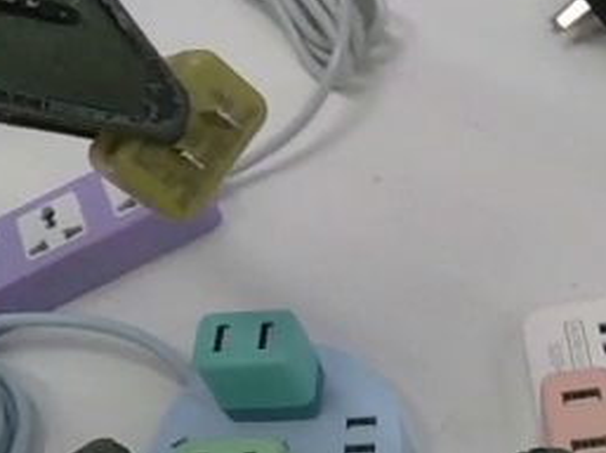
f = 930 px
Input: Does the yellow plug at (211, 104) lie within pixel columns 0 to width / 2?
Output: yes
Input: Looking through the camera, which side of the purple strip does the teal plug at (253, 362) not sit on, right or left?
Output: left
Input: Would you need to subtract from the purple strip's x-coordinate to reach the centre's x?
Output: no
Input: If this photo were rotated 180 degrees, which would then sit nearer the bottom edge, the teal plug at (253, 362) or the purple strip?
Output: the purple strip
